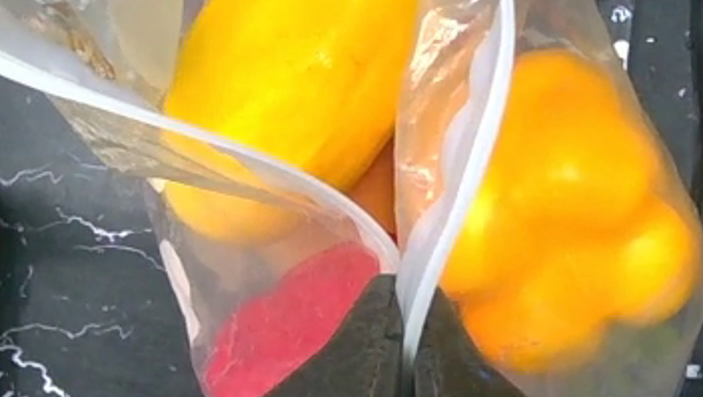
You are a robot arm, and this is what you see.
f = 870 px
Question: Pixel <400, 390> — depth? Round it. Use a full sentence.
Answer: The camera is separated from pixel <400, 390> by 0.10 metres.

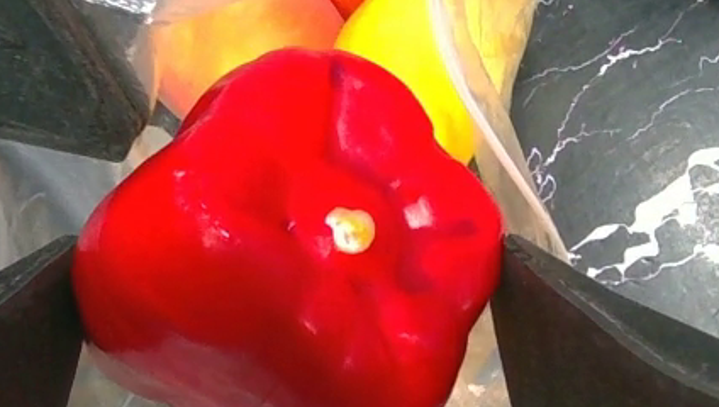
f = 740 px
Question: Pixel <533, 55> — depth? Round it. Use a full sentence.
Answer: The camera is separated from pixel <533, 55> by 0.33 metres.

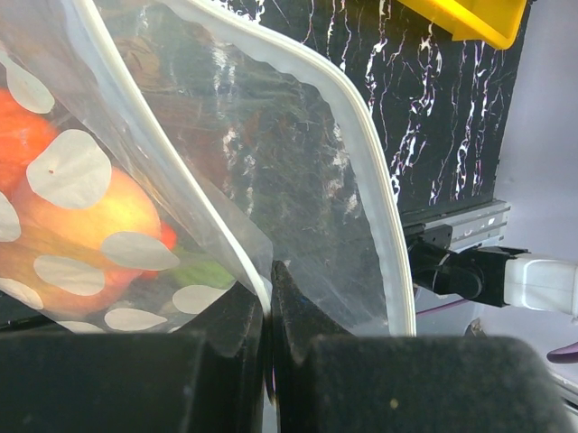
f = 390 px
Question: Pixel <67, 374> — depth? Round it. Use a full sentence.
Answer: The camera is separated from pixel <67, 374> by 0.03 metres.

